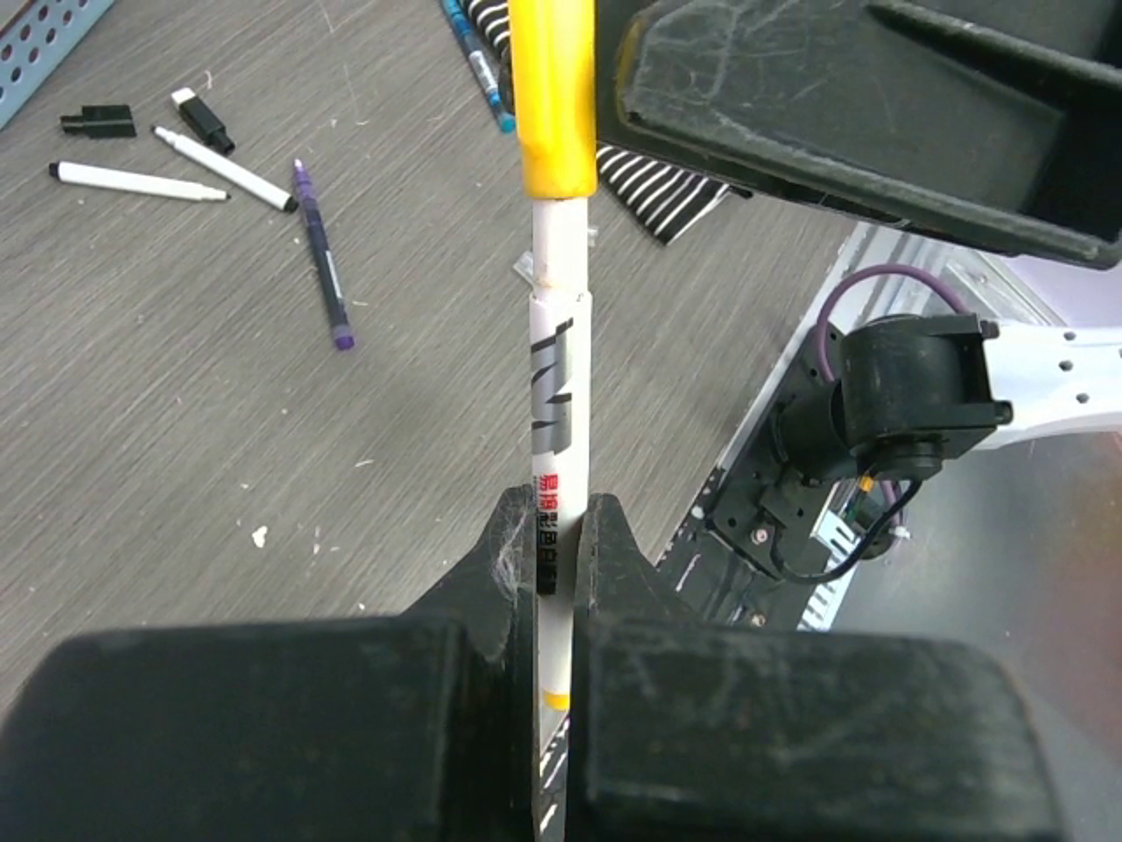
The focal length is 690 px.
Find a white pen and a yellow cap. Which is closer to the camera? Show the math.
White pen: at (283, 200), depth: about 39.2 cm
Yellow cap: at (551, 30), depth: about 8.8 cm
Compare the depths: 8.8 < 39.2
Closer to the camera: yellow cap
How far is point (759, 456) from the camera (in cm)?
46.8
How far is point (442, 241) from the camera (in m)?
0.432
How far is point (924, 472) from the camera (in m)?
0.375
